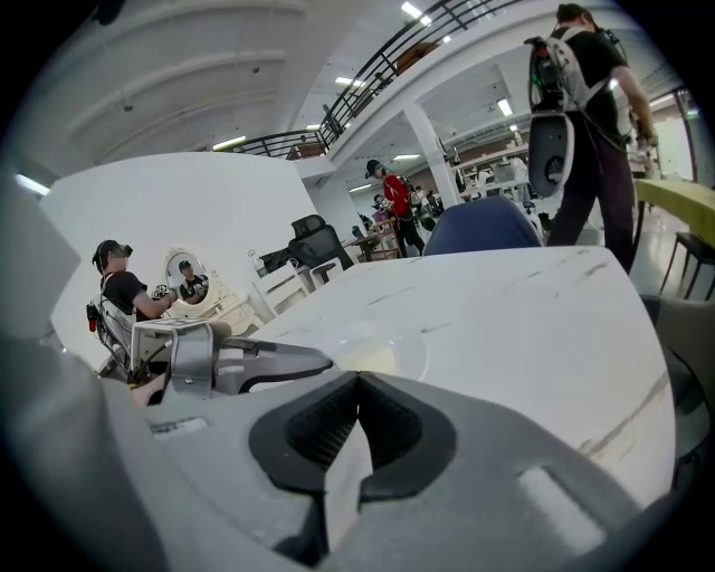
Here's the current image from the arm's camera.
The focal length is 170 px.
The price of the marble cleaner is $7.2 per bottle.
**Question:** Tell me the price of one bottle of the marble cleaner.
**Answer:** One bottle of the marble cleaner costs $7.2.

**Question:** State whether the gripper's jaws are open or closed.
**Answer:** The gripper is closed, with its tips meeting.

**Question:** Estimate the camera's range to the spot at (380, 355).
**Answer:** In camera coordinates, the spot at (380, 355) has a depth of 19.1 centimeters.

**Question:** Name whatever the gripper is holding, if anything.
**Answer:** Nothing

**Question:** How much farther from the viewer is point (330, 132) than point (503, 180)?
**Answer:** Behind point (503, 180), at a greater camera distance, sits point (330, 132), by 162.0 centimeters.

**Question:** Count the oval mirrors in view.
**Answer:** One mirror

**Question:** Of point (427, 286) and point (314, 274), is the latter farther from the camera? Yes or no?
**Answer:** Yes.

